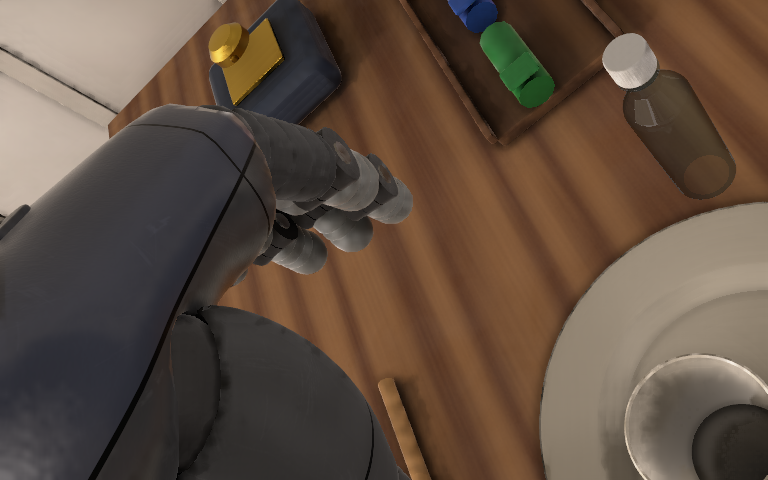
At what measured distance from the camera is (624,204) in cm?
48.0

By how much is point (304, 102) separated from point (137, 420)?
0.639 m

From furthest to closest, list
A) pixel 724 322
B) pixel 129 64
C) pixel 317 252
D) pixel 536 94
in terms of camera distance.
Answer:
pixel 129 64 > pixel 536 94 > pixel 724 322 > pixel 317 252

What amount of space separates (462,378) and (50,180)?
2.799 ft

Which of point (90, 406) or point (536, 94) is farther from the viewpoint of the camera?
point (536, 94)

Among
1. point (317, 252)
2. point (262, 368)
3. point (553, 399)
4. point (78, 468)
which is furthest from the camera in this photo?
point (553, 399)

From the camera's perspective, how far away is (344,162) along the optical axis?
183 mm

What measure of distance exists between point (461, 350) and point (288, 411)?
0.425 m

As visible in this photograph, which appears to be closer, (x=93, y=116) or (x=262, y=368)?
(x=262, y=368)

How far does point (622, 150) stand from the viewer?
49.5 centimetres

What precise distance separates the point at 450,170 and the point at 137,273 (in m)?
0.500

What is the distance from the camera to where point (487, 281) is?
523 mm

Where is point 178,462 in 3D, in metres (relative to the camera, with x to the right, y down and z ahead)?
(-0.026, 0.028, 0.092)

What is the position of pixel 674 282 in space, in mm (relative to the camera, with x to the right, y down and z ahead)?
(169, 25, 425)

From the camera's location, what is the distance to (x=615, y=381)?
16.92 inches

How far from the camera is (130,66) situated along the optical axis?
1021 mm

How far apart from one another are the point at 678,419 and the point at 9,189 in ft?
3.412

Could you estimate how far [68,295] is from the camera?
85 mm

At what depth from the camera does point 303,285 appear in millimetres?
640

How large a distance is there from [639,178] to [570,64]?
10.8cm

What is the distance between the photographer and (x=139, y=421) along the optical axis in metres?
0.082

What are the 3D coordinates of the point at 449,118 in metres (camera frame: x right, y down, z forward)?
(0.054, -0.101, 0.606)

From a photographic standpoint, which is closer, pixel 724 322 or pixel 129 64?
pixel 724 322
